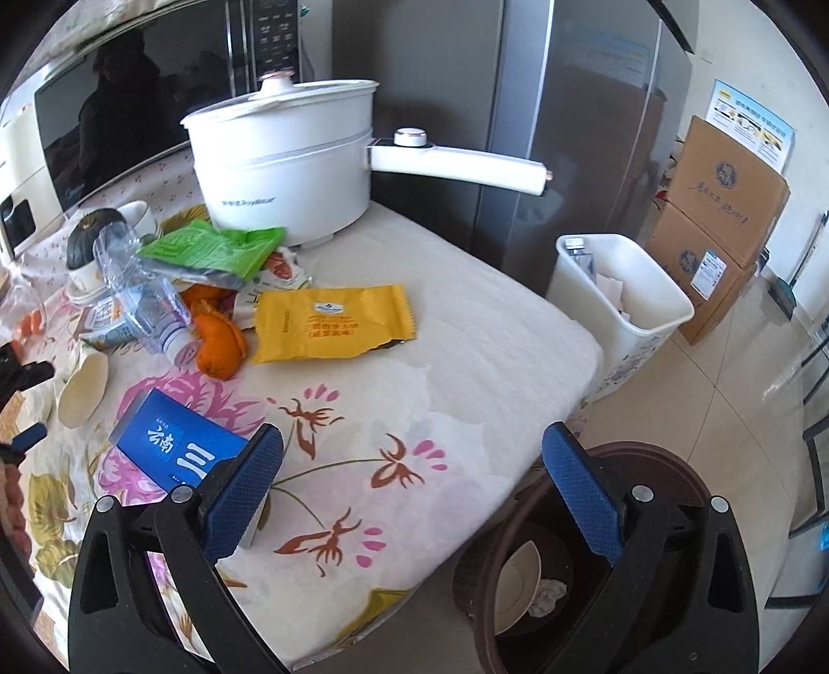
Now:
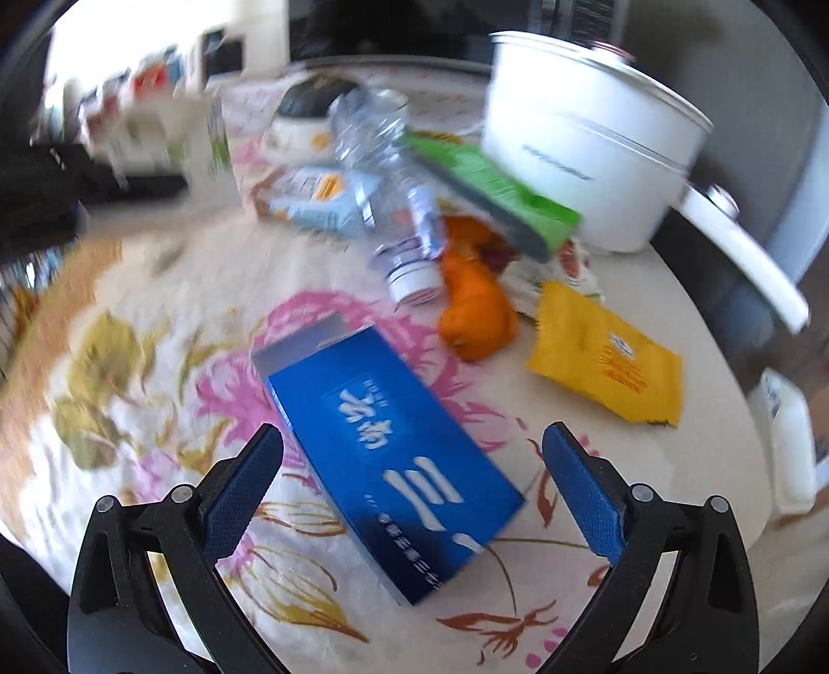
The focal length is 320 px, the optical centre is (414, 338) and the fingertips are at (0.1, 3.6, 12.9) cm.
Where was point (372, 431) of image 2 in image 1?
[165, 443]
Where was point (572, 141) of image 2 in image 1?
[246, 182]
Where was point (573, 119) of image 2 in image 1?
[240, 165]
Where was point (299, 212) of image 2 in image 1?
[106, 336]
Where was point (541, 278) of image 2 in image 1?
[260, 294]
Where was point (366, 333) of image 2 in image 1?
[151, 393]
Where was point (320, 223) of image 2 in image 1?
[122, 337]
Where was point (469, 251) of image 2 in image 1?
[207, 306]
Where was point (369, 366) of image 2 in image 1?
[154, 410]
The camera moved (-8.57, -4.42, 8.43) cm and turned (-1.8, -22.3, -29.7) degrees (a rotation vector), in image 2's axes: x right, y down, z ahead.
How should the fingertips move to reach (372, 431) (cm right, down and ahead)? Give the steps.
Match in image 1: (165, 443)
Lens distortion: too large to triangulate
Estimated depth ≈ 11.7 cm
Right of the camera = (x − centre x) × depth ÷ focal length = (372 − 414) × 11.7 ÷ 320 = -1.5 cm
Down from the camera = (y − centre y) × depth ÷ focal length = (431 − 338) × 11.7 ÷ 320 = 3.4 cm
Offset = (right, down, depth) − fingertips = (-1.5, 3.4, 11.7) − (0.1, 3.6, 12.9) = (-1.6, -0.2, -1.2) cm
Would the fingertips close on that exact spot? yes
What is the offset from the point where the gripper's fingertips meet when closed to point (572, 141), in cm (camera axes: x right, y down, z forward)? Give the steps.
Match in image 1: (246, 182)
Lens distortion: too large to triangulate
Estimated depth ≈ 19.3 cm
Right of the camera ≈ 12.4 cm
Down from the camera ≈ -15.4 cm
Offset = (right, down, depth) − fingertips = (12.4, -15.4, 19.3) − (0.1, 3.6, 12.9) = (12.3, -19.0, 6.4) cm
Would the fingertips close on that exact spot? no
